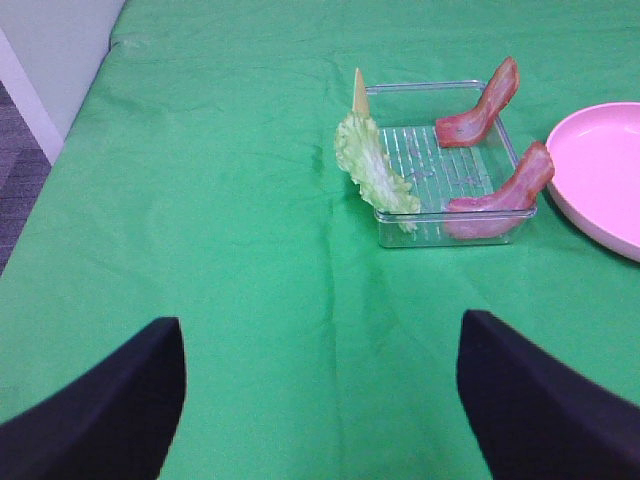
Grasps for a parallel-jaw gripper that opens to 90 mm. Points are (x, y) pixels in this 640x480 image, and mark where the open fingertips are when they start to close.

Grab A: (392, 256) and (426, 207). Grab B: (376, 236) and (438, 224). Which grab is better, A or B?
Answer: A

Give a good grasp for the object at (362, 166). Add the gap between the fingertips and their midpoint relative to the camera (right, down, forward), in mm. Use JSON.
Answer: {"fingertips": [[387, 257], [433, 206]], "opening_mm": 74, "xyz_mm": [82, 11, 431]}

